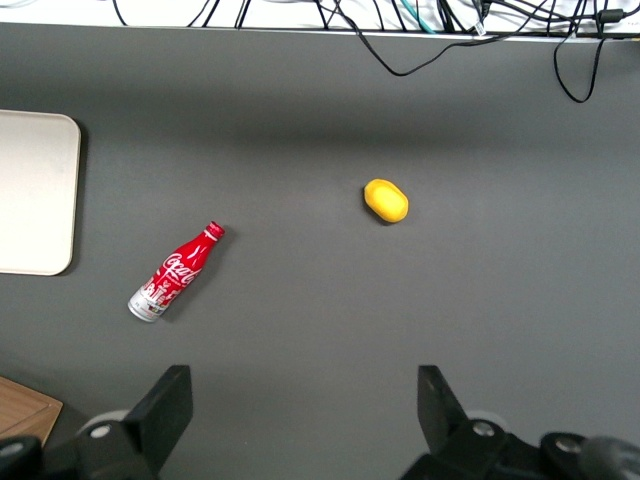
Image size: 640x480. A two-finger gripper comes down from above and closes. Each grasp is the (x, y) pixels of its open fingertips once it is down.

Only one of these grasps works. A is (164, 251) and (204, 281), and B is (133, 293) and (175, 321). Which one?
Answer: A

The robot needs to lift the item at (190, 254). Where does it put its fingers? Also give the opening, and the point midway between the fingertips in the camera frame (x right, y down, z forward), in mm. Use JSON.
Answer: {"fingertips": [[165, 255], [197, 284]], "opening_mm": 71, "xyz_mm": [-237, 49, 640]}

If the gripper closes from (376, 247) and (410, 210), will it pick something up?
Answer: No

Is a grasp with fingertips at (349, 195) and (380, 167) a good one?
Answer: No

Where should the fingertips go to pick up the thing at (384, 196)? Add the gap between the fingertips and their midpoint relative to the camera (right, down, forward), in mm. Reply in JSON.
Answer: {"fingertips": [[369, 216], [399, 186]], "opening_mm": 72, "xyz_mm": [102, -67, 655]}

